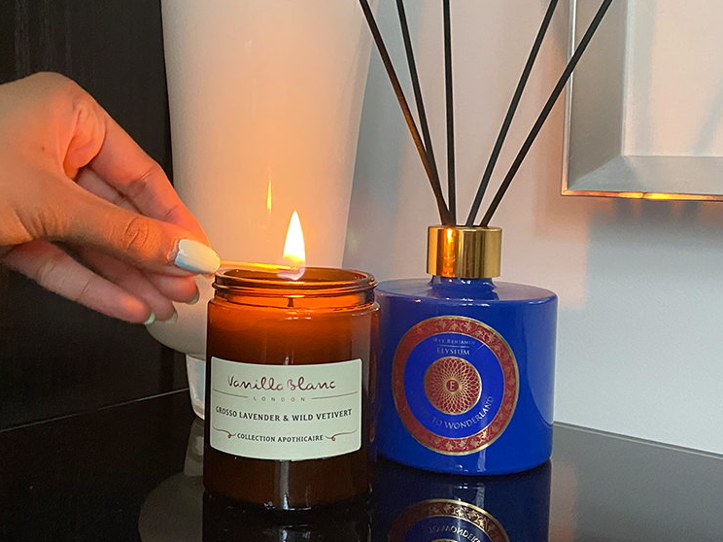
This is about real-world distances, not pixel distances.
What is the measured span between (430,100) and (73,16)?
27 centimetres

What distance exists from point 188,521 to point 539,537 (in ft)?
0.59

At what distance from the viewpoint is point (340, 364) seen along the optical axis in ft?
1.58

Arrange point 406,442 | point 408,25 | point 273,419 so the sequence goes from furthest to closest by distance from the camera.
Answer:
point 408,25 > point 406,442 > point 273,419

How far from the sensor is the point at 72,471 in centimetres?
56

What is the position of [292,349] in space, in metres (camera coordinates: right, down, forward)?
(-0.03, 0.04, 0.47)

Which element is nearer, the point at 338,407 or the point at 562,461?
the point at 338,407

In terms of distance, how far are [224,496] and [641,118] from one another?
35 centimetres

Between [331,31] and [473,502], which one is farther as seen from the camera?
[331,31]

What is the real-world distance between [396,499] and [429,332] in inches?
3.9

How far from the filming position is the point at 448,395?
21.6 inches

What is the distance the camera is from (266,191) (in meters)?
0.64

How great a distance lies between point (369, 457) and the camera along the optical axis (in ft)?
1.69

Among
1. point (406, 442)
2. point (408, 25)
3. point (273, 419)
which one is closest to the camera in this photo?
point (273, 419)

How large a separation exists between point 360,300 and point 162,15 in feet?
0.93

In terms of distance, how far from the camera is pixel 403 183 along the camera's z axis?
76 cm

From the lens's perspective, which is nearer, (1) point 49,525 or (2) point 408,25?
(1) point 49,525

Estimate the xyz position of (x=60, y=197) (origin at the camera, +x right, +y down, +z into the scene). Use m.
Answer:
(-0.15, -0.04, 0.47)

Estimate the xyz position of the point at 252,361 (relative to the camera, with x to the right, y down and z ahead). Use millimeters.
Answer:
(-55, 46, 473)

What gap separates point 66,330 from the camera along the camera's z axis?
0.69 meters

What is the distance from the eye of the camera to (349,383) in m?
0.49

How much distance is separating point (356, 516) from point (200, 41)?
331 mm

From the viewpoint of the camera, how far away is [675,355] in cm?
63
